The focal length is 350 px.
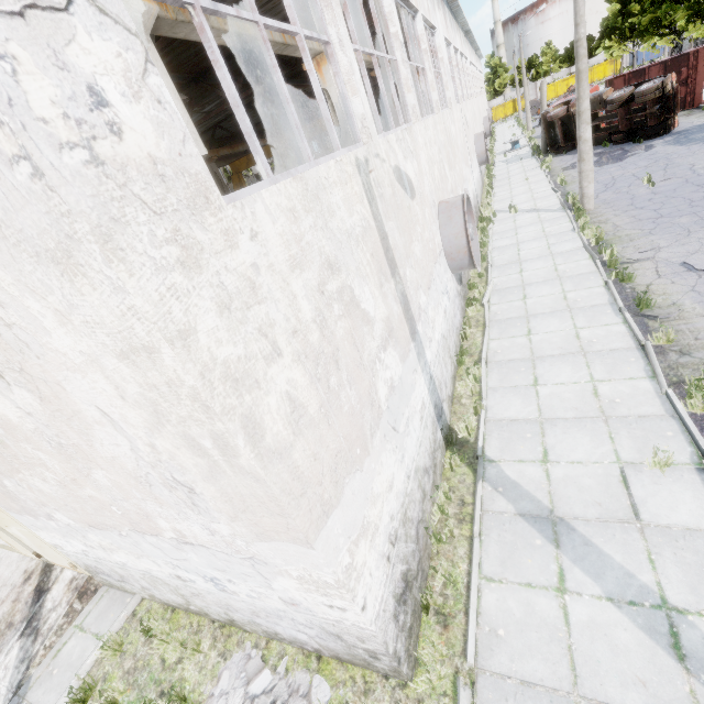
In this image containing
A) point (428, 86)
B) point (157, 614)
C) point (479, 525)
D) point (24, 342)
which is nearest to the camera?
point (24, 342)

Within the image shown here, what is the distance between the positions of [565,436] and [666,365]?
255 cm

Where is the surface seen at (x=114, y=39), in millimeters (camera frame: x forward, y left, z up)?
(1847, 1244, 1642)

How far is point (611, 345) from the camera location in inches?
299

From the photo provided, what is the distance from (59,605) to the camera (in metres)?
6.71

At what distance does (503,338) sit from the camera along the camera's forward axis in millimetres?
9227

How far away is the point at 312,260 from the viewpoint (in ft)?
10.9

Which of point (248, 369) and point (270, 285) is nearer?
point (248, 369)

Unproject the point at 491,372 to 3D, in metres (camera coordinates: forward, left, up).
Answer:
(8.28, -3.27, -0.48)

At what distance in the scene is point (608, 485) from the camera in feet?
17.0

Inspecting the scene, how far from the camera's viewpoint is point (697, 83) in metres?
21.4

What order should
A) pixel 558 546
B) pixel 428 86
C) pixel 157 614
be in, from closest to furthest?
pixel 558 546, pixel 157 614, pixel 428 86

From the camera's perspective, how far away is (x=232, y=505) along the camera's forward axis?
285cm

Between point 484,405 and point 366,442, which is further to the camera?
point 484,405

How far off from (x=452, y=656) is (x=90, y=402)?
15.9 feet

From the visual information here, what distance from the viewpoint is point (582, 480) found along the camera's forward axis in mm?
5410

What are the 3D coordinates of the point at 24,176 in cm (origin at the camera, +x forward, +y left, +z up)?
(154, 143, 77)

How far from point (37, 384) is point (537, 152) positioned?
33.0 meters

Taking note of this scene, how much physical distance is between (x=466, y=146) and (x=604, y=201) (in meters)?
7.14

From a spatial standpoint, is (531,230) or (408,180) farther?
(531,230)

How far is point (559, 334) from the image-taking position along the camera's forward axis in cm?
849

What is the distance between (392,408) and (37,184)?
394 cm

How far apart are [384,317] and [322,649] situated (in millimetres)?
4411
